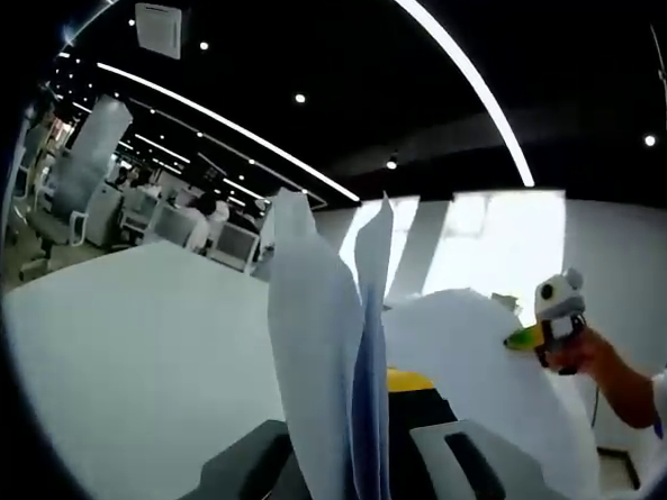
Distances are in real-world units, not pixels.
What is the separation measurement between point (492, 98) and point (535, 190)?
160.7 cm

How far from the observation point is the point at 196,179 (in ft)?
7.987

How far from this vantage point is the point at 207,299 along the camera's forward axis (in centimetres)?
39.5

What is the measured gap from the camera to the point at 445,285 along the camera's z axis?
8.991ft

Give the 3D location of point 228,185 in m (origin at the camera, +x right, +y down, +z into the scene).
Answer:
(-3.027, -1.811, 6.133)

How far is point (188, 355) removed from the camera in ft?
0.654

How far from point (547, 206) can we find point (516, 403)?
117.23 inches

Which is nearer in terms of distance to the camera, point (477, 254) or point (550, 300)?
point (550, 300)

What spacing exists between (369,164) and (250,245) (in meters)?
2.471

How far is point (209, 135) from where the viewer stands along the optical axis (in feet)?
14.811

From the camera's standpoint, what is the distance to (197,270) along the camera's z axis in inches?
23.45

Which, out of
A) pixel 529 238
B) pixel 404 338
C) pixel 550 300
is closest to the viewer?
pixel 404 338

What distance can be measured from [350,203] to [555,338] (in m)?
5.500

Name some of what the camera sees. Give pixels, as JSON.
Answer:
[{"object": "table", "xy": [131, 356]}]

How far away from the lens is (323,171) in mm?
4656

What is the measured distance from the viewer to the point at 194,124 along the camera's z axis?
165.23 inches

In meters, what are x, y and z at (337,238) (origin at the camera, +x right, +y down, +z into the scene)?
(0.101, -0.252, 5.311)
